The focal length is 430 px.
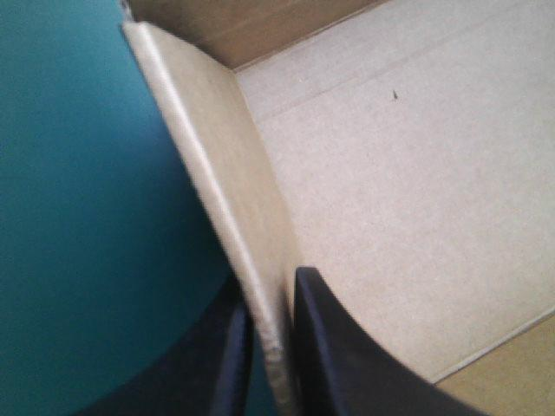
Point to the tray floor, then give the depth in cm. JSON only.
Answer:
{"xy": [391, 216], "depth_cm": 18.9}

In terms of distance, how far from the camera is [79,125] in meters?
0.18

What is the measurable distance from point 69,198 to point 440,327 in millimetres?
173

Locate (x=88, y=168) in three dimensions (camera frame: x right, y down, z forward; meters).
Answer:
(-0.078, -0.008, 0.183)

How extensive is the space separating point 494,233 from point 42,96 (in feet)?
0.68

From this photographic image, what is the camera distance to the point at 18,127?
17.8 cm

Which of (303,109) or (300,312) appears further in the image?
(303,109)

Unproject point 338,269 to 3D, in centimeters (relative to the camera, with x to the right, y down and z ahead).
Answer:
(2.8, 3.6, 18.8)

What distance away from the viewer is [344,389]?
65mm

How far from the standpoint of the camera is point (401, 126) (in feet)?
0.61

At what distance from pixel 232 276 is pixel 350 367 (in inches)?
1.71

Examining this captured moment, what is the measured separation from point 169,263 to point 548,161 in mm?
178

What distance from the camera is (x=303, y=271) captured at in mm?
113

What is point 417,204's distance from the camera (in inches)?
7.50

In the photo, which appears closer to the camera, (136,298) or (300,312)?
(300,312)

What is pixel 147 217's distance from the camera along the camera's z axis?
0.19 metres

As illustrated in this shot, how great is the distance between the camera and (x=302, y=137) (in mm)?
180
